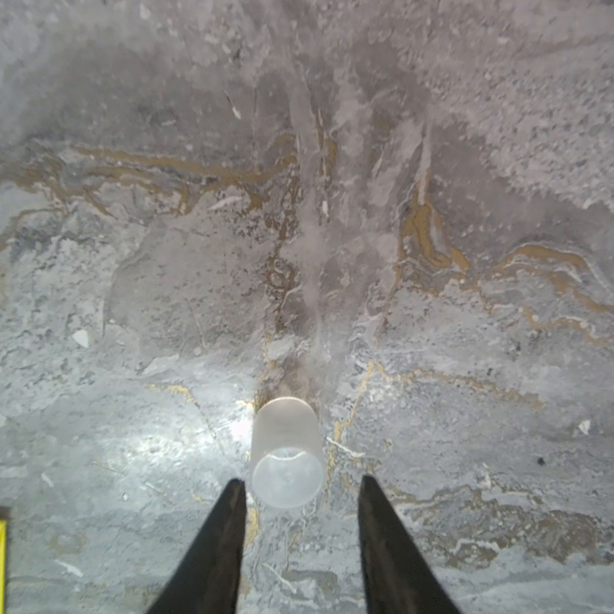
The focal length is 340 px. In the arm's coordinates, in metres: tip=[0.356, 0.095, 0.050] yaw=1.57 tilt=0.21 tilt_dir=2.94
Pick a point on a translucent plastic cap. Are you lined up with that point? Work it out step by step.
Translucent plastic cap: at (288, 446)
Spot straight below the gripper: (294, 458)
Gap right in the image ≈ -0.001 m
Gap up in the image ≈ 0.003 m
Image right, in the arm's axes = (cos(yaw), sin(yaw)) = (cos(1.57), sin(1.57)) = (0.001, 1.000)
Image up, in the arm's axes = (-sin(yaw), cos(yaw)) = (-1.000, 0.001)
Move = gap right * image right + gap up * image up = -0.001 * (0.001, 1.000) + 0.003 * (-1.000, 0.001) = (-0.003, -0.001) m
Goal = tip + move = (0.356, 0.095) + (-0.003, -0.001) = (0.353, 0.094) m
Length of the move = sqrt((-0.003)^2 + (-0.001)^2) = 0.003 m
Lined up (within 0.02 m)? 0.003 < 0.02, so yes
